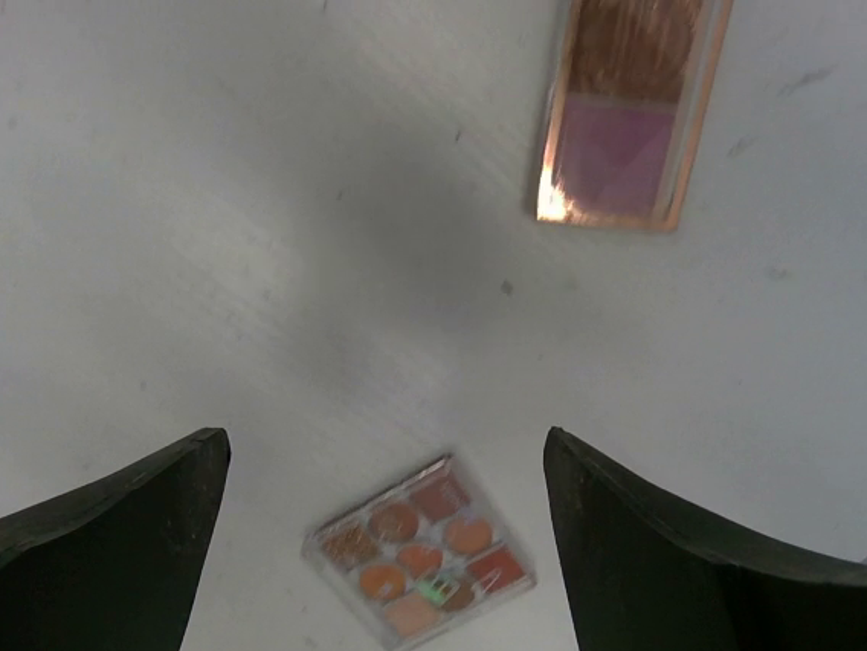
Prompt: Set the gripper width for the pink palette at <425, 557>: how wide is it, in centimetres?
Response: 7.3 centimetres

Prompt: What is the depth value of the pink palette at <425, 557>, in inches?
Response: 9.3 inches

